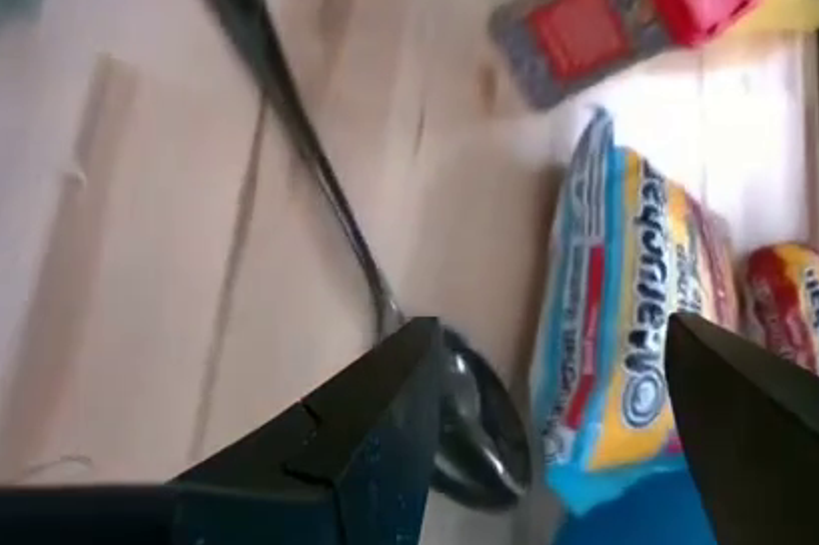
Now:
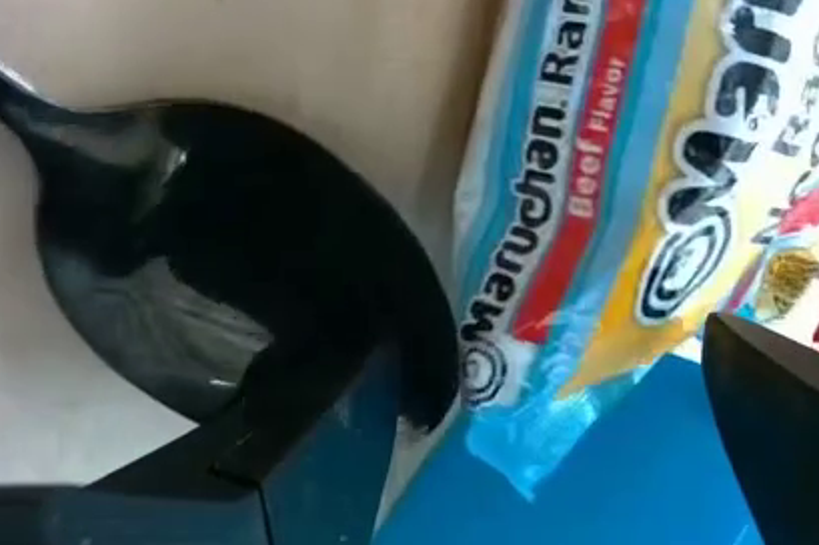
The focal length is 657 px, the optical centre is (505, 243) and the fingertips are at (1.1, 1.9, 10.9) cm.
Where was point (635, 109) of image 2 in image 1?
[605, 325]
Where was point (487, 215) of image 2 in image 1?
[547, 381]
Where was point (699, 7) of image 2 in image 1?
[623, 283]
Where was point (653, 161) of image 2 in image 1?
[616, 346]
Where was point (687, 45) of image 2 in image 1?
[621, 297]
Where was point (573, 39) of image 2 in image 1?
[575, 301]
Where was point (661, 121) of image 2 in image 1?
[616, 329]
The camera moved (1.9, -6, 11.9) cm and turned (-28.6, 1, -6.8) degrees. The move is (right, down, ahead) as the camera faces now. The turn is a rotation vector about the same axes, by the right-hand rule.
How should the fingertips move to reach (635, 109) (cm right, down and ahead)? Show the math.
In image 1: (605, 325)
Lens distortion: small
Corrected for the turn = (605, 325) rotated by (28.6, -1, 6.8) degrees = (608, -3)
Parallax in y = -3 - 109 = -112 px
Pixels from centre = -3 - 243 = -246 px
Depth = (focal length × move down - pixels from centre × move ahead) / parallax = (657 × (-6) - (-246) × 11.9) / (-112) = (-3942 - (-2927.4)) / (-112) = -1014.6 / (-112) = 9.1 cm
Right of the camera = (x - centre x) × depth / focal length = (635 - 505) × 9.1 / 657 = 1.8 cm
Down from the camera = (y - centre y) × depth / focal length = (109 - 243) × 9.1 / 657 = -1.9 cm
Offset = (right, down, depth) - fingertips = (1.8, -1.9, 9.1) - (1.1, 1.9, 10.9) = (0.7, -3.8, -1.8) cm
Between the fingers? no
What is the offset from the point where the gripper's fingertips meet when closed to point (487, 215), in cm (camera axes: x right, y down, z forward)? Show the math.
In image 1: (547, 381)
Lens distortion: small
Corrected for the turn = (547, 381) rotated by (28.6, -1, 6.8) degrees = (539, 50)
Parallax in y = 50 - 215 = -165 px
Pixels from centre = 50 - 243 = -193 px
Depth = (focal length × move down - pixels from centre × move ahead) / parallax = (657 × (-6) - (-193) × 11.9) / (-165) = (-3942 - (-2296.7)) / (-165) = -1645.3 / (-165) = 10.0 cm
Right of the camera = (x - centre x) × depth / focal length = (487 - 505) × 10.0 / 657 = -0.3 cm
Down from the camera = (y - centre y) × depth / focal length = (215 - 243) × 10.0 / 657 = -0.4 cm
Offset = (right, down, depth) - fingertips = (-0.3, -0.4, 10.0) - (1.1, 1.9, 10.9) = (-1.4, -2.3, -0.9) cm
Between the fingers? no
